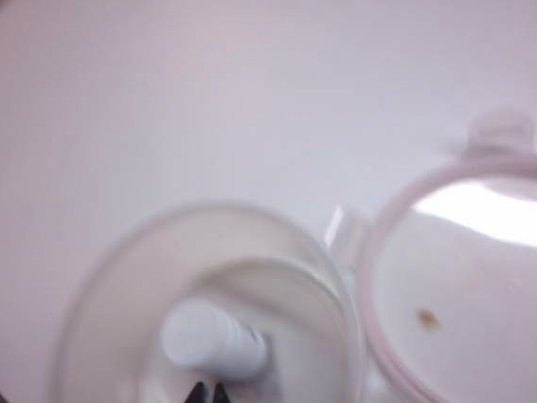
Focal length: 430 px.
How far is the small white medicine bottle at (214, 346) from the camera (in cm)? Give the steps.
Real size ≈ 3.2 cm
Edges: (205, 374), (226, 310)
Size in pixels = √((226 - 205)² + (374 - 310)²) = 67 px
Depth = focal length · real size / size in pixels = 430 · 3.2 / 67 = 20.5 cm
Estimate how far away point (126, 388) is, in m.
0.280
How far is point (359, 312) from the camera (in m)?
0.245
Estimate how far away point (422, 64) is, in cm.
30.4
